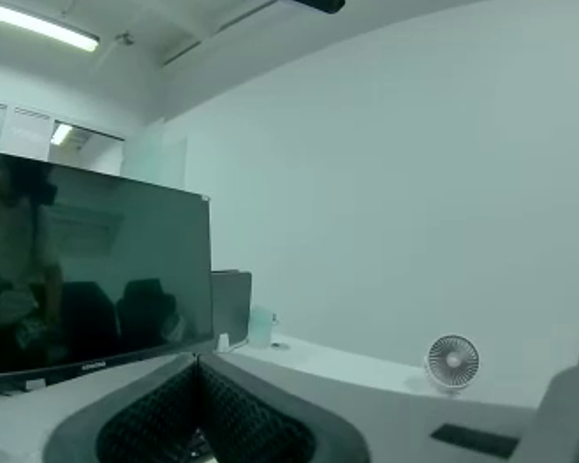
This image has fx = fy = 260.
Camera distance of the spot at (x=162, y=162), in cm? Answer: It's 242.0 cm away.
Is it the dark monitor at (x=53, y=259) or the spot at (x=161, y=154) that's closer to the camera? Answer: The dark monitor at (x=53, y=259), by the look of it.
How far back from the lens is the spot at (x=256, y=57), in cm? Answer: Depth: 225.3 cm.
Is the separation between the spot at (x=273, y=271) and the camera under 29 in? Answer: no
